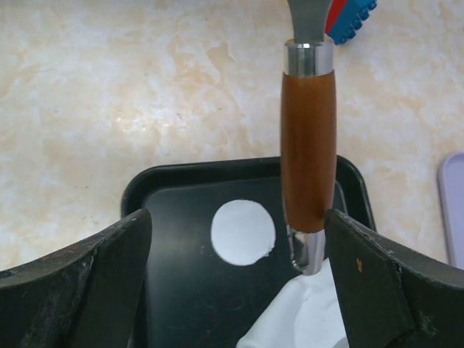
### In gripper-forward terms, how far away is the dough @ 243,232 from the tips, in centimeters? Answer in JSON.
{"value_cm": 7.7}

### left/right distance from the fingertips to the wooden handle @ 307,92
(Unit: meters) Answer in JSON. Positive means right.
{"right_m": 0.027}

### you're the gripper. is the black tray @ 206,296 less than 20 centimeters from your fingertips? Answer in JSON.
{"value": true}

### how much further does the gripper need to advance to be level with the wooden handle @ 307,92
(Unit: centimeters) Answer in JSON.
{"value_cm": 1.9}

